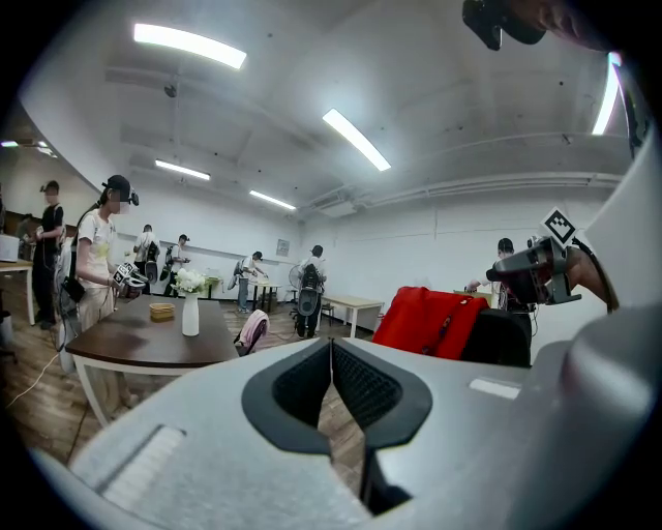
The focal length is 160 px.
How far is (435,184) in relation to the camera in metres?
2.219

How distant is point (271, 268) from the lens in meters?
5.263

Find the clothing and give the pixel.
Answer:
[429, 323]

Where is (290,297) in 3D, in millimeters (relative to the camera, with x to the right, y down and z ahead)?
(-1548, 1321, 5749)

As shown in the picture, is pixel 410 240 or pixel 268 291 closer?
pixel 410 240

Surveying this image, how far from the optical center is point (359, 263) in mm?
3862

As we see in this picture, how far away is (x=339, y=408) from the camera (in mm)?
1182

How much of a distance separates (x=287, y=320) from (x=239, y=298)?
140.4 cm

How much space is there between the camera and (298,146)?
8.026 feet

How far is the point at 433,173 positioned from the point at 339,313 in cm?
407.2

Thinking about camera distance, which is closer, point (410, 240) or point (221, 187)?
point (410, 240)

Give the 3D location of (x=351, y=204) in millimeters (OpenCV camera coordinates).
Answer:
(494, -1430, 3663)

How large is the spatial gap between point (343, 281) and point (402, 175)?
2.987 m

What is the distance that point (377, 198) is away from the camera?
10.231 ft

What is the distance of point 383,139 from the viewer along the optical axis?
2.386 meters

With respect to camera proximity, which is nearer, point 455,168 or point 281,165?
point 455,168

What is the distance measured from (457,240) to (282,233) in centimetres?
517.1

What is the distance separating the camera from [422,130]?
2.014 m
